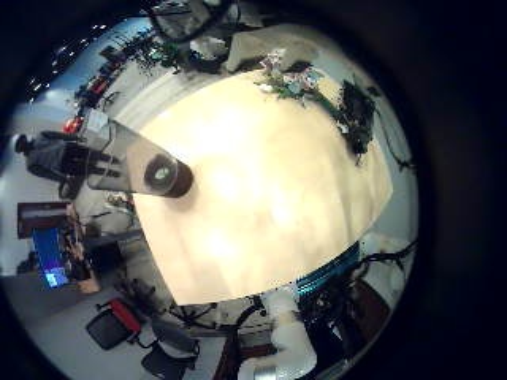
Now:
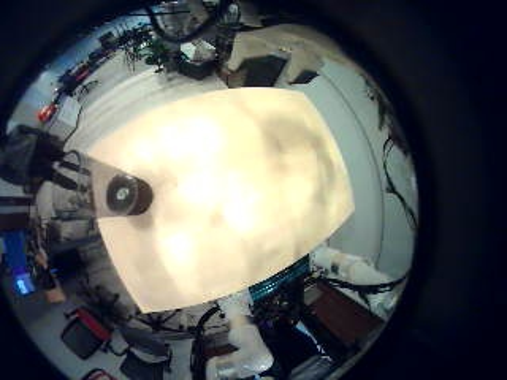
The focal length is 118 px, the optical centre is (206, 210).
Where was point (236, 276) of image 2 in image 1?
[287, 264]
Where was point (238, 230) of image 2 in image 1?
[287, 209]
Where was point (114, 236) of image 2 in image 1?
[154, 223]
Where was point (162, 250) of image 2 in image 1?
[203, 235]
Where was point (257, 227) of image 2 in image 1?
[308, 205]
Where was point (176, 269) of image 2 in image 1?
[218, 257]
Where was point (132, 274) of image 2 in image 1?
[170, 262]
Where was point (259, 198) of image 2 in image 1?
[306, 173]
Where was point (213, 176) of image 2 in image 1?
[254, 152]
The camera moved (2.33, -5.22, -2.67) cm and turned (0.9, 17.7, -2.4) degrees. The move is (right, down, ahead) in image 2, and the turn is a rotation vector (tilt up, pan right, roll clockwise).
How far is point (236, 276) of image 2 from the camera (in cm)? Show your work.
In image 1: (287, 264)
Lens distortion: too large to triangulate
Depth ≈ 36.8 cm
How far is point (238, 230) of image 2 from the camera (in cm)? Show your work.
In image 1: (287, 209)
Lens distortion: too large to triangulate
Depth ≈ 36.4 cm
